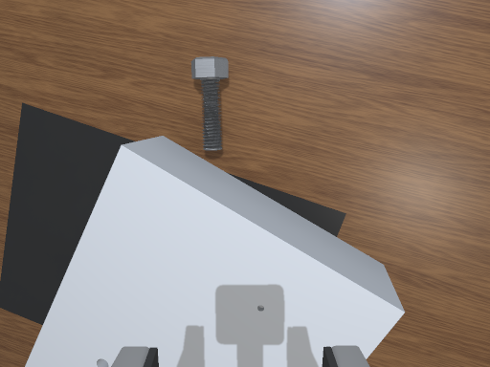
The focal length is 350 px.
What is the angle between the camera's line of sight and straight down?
About 17°.
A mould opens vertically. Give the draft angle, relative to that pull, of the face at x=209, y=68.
About 89°.
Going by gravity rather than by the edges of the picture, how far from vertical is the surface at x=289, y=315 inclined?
About 90°.
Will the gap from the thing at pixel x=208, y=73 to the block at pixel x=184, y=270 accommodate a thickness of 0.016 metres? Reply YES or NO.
NO.
